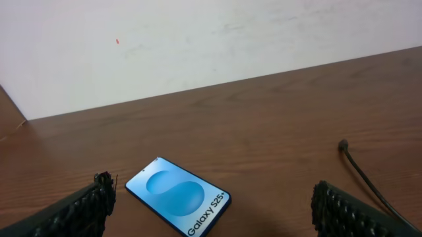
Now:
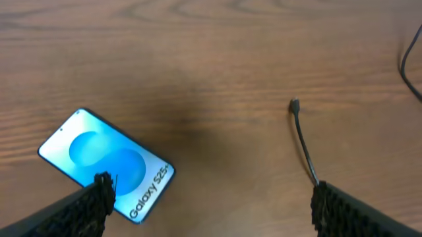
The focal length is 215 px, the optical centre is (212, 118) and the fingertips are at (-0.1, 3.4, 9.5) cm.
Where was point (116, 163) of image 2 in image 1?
[180, 192]
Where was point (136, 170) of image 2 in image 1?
[196, 197]
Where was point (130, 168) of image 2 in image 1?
[191, 195]
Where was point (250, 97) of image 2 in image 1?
[297, 144]
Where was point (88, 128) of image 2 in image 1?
[162, 168]
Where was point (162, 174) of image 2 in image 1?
[219, 199]
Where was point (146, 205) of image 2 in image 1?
[203, 224]
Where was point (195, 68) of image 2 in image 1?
[246, 129]
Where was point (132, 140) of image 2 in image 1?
[194, 175]
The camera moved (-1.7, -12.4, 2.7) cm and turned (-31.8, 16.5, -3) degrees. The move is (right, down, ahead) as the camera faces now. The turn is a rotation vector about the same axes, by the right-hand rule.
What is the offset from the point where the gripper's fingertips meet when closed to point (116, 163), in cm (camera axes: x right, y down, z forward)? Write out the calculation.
Same point in image 1: (180, 192)
Lens distortion: small
Corrected for the turn = (180, 192) rotated by (31.8, -16.5, 3) degrees = (112, 66)
Disparity in y = 66 - 163 = -97 px
Pixels from centre = 66 - 118 = -52 px
Depth = (focal length * move down - pixels from centre * move ahead) / disparity = (215 * (-12.4) - (-52) * 2.7) / (-97) = (-2666 - (-140.4)) / (-97) = -2525.6 / (-97) = 26.0 cm
Right of the camera ~ -11.8 cm
Down from the camera ~ 5.5 cm
From the fingertips = (right, down, depth) - fingertips = (-11.8, 5.5, 26.0) - (-0.1, 3.4, 9.5) = (-11.7, 2.1, 16.5) cm
Would the fingertips close on that exact spot? no
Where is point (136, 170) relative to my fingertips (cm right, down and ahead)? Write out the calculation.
Same point in image 1: (196, 197)
Lens distortion: small
Corrected for the turn = (196, 197) rotated by (31.8, -16.5, 3) degrees = (130, 71)
Disparity in y = 71 - 170 = -99 px
Pixels from centre = 71 - 118 = -47 px
Depth = (focal length * move down - pixels from centre * move ahead) / disparity = (215 * (-12.4) - (-47) * 2.7) / (-99) = (-2666 - (-126.9)) / (-99) = -2539.1 / (-99) = 25.6 cm
Right of the camera = (x - centre x) * depth / focal length = (136 - 212) * 25.6 / 215 = -9.0 cm
Down from the camera = (y - centre y) * depth / focal length = (170 - 118) * 25.6 / 215 = 6.2 cm
From the fingertips = (right, down, depth) - fingertips = (-9.0, 6.2, 25.6) - (-0.1, 3.4, 9.5) = (-8.9, 2.8, 16.1) cm
Would the fingertips close on that exact spot? no
